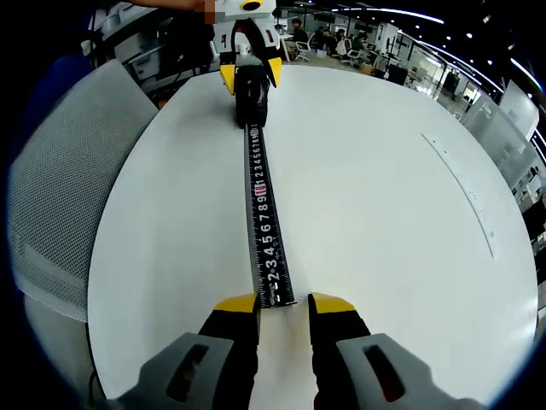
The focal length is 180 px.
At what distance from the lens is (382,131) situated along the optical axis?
0.261 metres

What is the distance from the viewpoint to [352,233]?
159mm

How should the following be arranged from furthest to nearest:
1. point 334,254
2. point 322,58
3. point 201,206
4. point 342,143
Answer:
point 322,58 > point 342,143 > point 201,206 > point 334,254

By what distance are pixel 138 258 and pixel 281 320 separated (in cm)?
14.7

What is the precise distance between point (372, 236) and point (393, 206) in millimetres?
53

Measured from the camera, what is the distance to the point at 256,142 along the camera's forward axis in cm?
20.6

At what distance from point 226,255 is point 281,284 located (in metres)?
0.055

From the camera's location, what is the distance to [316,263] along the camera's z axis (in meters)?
0.144

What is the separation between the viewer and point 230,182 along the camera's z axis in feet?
0.613

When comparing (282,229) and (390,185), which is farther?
(390,185)

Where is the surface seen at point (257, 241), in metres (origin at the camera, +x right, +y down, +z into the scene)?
(-0.018, 0.024, 0.138)

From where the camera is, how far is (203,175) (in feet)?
0.630

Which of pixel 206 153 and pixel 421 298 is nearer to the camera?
pixel 421 298

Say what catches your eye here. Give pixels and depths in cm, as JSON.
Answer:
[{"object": "blade", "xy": [265, 214], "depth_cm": 15.1}]

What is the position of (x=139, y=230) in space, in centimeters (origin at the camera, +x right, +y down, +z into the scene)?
(-15.2, 2.2, 15.2)

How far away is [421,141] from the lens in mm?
266

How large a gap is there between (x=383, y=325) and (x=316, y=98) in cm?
38.0

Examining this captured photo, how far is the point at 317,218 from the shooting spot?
16.7 cm
